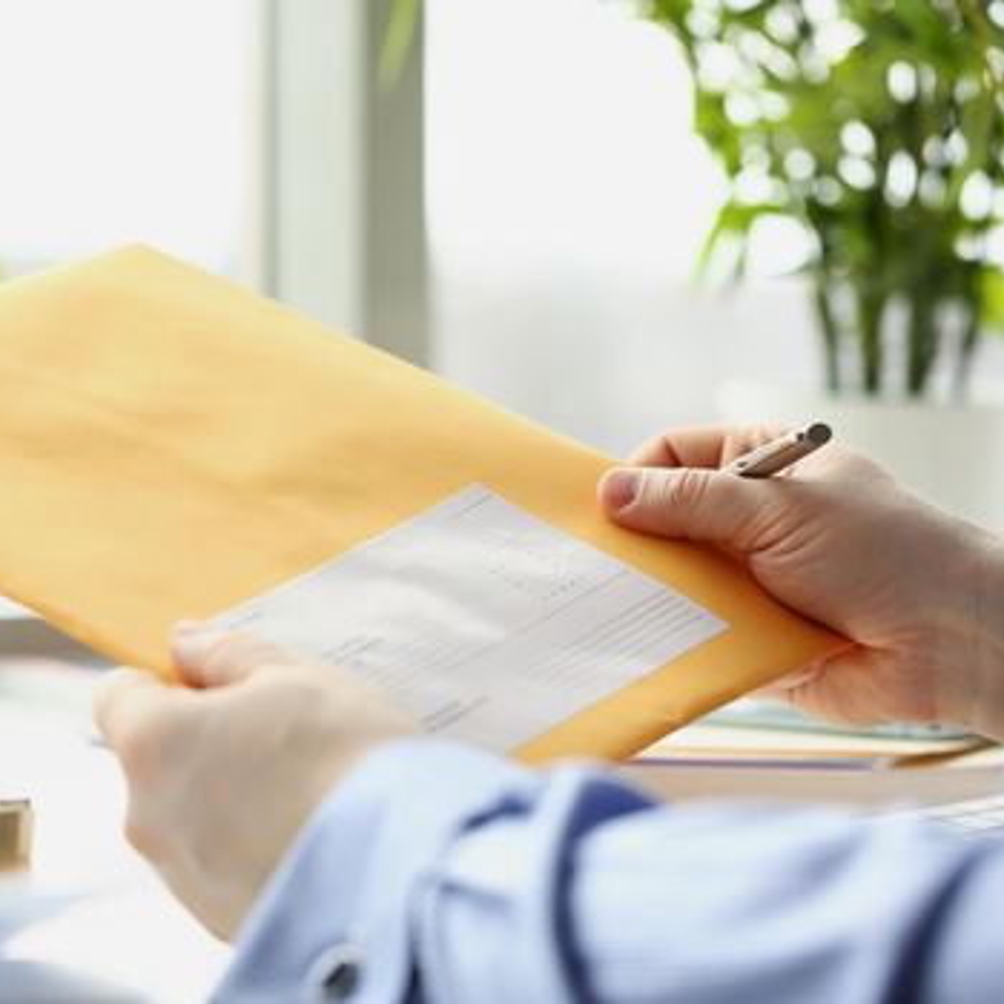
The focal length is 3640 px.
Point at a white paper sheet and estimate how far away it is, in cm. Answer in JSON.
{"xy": [483, 618], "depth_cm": 106.4}
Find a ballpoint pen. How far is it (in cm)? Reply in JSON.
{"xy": [781, 451], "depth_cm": 116.9}
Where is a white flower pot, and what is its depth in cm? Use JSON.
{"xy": [927, 443], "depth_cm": 171.5}
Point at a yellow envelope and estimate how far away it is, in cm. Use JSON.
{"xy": [193, 466], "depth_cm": 109.6}
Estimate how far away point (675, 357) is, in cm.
196.7
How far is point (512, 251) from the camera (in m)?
1.850
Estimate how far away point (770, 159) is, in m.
1.762
